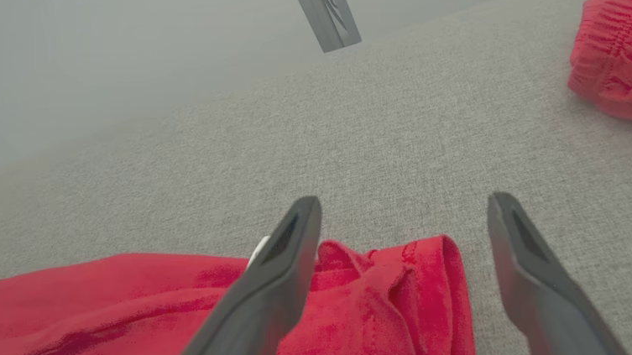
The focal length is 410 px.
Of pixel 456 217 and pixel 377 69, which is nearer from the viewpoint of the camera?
pixel 456 217

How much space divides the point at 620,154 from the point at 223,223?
218 millimetres

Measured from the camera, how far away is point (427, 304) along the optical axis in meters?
0.14

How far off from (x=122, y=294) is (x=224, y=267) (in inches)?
2.33

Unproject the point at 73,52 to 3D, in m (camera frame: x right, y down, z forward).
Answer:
(-0.410, -0.216, 0.787)

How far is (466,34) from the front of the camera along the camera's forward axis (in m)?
0.31

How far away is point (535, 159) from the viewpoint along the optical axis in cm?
19.2

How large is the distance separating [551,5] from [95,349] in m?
0.36

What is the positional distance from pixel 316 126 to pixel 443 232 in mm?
139

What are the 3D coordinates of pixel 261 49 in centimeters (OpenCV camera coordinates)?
(-9.2, -22.0, 73.9)

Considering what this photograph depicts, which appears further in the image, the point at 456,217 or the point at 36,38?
the point at 36,38

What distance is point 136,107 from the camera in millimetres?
846

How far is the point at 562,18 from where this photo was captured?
0.885 feet

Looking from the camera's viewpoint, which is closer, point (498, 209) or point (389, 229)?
point (498, 209)

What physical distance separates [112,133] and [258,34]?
1.077 feet

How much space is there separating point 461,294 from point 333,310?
51 mm

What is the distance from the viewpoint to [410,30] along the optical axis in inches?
14.44

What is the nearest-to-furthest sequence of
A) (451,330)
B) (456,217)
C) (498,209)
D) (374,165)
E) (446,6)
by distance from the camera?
(498,209) → (451,330) → (456,217) → (374,165) → (446,6)

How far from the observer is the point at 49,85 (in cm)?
84.0

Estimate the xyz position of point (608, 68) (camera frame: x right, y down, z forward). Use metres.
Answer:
(0.137, -0.052, 0.171)

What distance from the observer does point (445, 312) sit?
14.1 centimetres

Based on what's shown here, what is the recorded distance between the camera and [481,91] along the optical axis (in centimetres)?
24.9

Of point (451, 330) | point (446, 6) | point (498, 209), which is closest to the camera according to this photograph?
point (498, 209)
